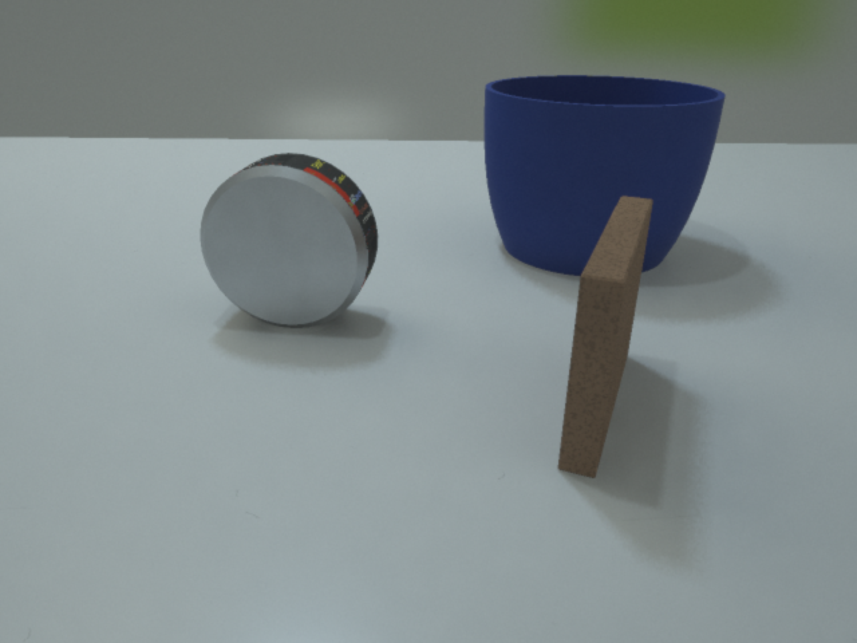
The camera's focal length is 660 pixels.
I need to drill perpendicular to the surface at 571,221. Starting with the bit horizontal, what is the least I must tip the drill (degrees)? 12
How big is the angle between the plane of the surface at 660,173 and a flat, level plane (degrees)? 86
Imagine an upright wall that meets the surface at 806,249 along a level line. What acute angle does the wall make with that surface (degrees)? 90
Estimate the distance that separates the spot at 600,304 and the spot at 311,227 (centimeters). 16
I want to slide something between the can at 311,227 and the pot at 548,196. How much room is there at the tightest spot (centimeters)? 10
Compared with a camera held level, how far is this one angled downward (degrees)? 27
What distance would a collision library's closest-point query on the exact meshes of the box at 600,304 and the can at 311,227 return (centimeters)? 11
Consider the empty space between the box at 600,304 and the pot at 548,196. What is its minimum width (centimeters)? 8
